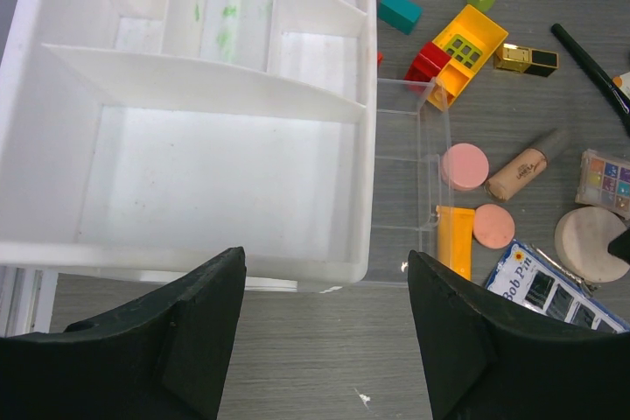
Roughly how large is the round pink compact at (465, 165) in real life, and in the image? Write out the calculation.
True span ≈ 5.6 cm
Edge pixels: (465, 143), (465, 190)
Apparent span = 190 - 143 = 47 px
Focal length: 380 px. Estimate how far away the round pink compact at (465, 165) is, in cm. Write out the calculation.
Distance from the camera = focal length × true span / apparent span = 380 × 5.6 / 47 = 45.3 cm
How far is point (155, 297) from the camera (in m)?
0.094
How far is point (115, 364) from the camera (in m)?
0.060
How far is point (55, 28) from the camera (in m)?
0.177
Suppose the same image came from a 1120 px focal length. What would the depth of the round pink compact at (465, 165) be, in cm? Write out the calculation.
Distance from the camera = focal length × true span / apparent span = 1120 × 5.6 / 47 = 133.4 cm
